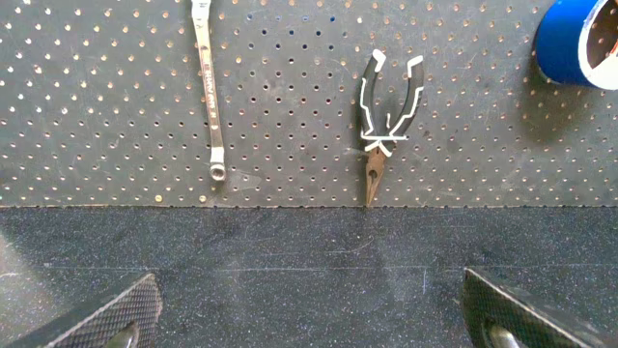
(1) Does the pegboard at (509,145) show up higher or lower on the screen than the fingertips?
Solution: Higher.
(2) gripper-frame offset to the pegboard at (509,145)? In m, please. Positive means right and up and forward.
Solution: [+0.219, -0.055, +0.277]
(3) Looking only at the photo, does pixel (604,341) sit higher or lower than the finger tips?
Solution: Lower.
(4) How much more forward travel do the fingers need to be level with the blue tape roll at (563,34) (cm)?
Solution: 25.7
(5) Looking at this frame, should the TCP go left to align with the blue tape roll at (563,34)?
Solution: No.
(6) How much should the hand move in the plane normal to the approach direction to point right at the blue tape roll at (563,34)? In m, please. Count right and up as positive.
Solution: [+0.223, +0.062]
